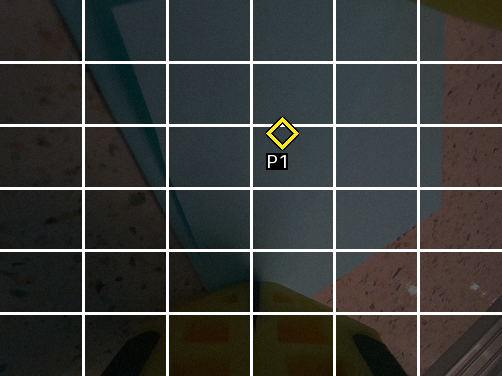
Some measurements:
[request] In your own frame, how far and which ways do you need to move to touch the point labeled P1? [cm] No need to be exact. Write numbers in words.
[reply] Right by one centimetre, up by five centimetres, forward by one centimetre.
